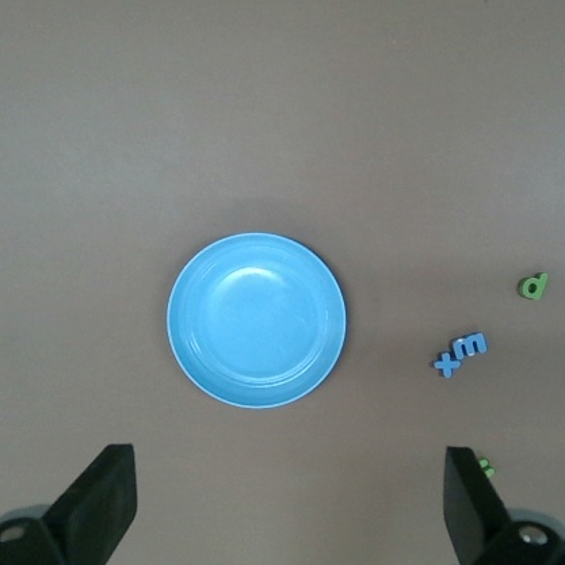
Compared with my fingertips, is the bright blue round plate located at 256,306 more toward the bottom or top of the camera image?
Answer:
top
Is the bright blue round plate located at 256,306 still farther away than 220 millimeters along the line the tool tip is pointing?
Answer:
yes
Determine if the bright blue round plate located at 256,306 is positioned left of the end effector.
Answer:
yes
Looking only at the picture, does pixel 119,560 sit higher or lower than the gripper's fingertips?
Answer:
lower
